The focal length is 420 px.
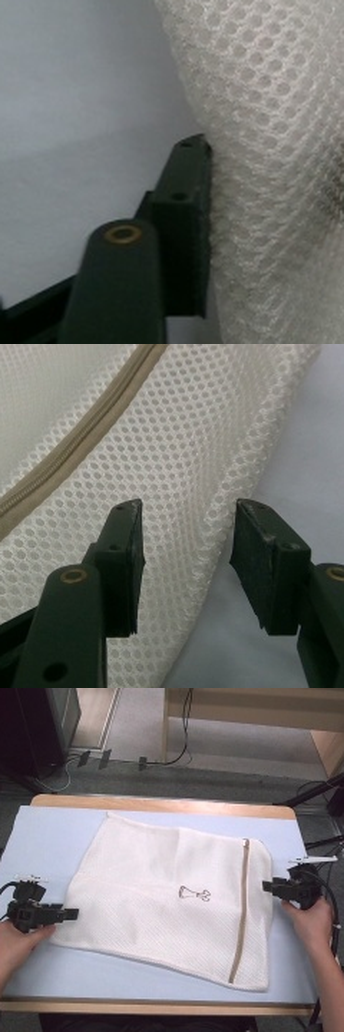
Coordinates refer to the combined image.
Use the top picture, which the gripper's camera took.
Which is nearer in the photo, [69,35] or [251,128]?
[251,128]

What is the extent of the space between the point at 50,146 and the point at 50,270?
1.28 inches

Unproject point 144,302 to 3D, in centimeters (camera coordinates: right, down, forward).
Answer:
(-0.3, 1.8, 5.7)

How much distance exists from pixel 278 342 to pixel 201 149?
48mm

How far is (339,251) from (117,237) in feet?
0.20

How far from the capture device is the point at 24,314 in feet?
0.23

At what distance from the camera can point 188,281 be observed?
0.07 m

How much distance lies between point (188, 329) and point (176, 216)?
55 mm

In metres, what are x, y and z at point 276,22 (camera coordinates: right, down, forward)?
(0.025, -0.037, 0.098)

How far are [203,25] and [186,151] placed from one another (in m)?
0.03

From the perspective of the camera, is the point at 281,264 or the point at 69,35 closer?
the point at 281,264

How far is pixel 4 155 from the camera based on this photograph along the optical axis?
115mm

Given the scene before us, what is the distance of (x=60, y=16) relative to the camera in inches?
4.96

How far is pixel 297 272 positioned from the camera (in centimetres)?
9.6

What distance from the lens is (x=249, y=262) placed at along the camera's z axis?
9.4 centimetres

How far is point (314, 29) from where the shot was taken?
102 mm

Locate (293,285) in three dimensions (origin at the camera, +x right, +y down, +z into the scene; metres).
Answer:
(0.029, 0.027, 0.096)

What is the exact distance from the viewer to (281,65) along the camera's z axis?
9.7 cm

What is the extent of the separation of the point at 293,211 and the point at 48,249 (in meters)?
0.06

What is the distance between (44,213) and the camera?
0.11 meters
